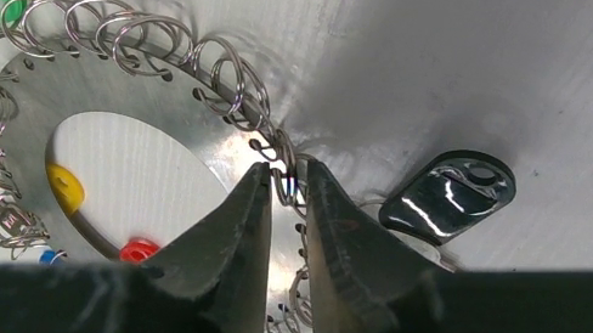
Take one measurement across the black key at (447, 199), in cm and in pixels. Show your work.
True size: about 2.1 cm
Endpoints: (427, 167), (466, 229)
Size in pixels = sqrt((466 - 427)^2 + (229 - 167)^2) = 73 px
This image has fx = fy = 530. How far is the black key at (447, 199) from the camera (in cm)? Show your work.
Distance = focal length * true size / size in pixels = 530 * 2.1 / 73 = 15.2 cm
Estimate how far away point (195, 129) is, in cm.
17.1
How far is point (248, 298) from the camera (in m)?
0.085
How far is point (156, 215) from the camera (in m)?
0.204
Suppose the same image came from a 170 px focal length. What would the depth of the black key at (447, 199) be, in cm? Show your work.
Distance = focal length * true size / size in pixels = 170 * 2.1 / 73 = 4.9 cm
